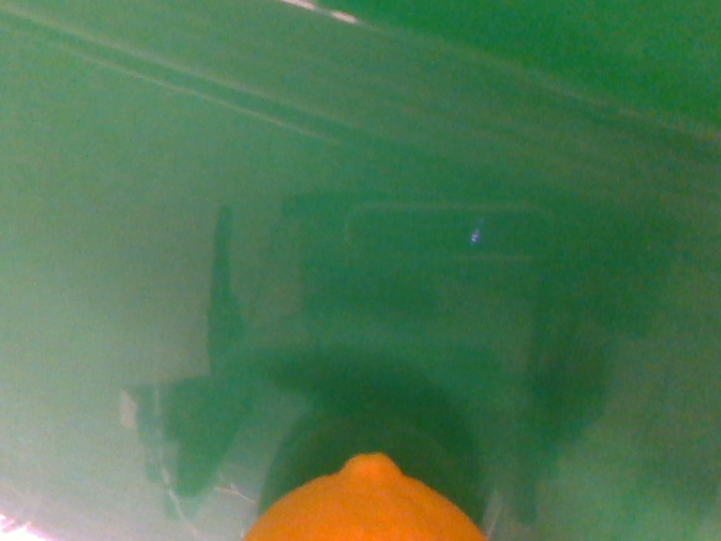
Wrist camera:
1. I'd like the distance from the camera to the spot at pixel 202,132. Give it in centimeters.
about 18.3 centimeters
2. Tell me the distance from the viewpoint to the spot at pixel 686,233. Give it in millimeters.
about 184 millimeters
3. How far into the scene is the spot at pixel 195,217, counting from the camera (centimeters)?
about 18.3 centimeters
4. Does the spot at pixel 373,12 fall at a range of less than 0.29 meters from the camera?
yes
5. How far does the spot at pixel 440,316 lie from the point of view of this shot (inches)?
about 7.3 inches
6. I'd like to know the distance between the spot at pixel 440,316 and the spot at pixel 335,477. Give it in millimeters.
about 42 millimeters
